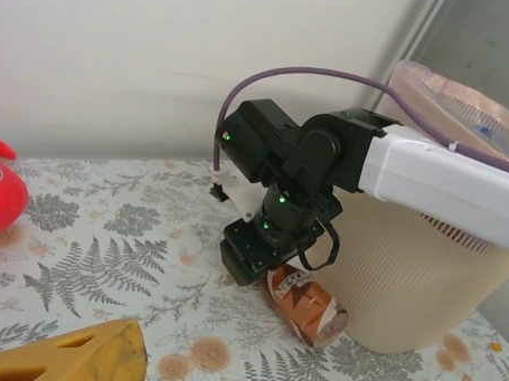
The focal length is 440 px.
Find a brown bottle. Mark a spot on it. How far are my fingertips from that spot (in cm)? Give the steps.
Where the fingertips would meet: at (329, 339), depth ≈ 9.3 cm
Brown bottle: at (303, 304), depth ≈ 50.6 cm
Ahead = object depth - fingertip depth = 50.6 - 9.3 = 41.3 cm
Right of the fingertips ≈ -2.1 cm
Down from the fingertips ≈ 11.3 cm
Distance = √(ahead² + right² + down²) = √(41.3² + (-2.1)² + 11.3²) = 42.9 cm
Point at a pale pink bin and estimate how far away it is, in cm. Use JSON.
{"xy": [421, 276], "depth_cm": 49.0}
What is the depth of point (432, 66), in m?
0.909
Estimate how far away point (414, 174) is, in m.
0.341
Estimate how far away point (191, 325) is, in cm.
46.6
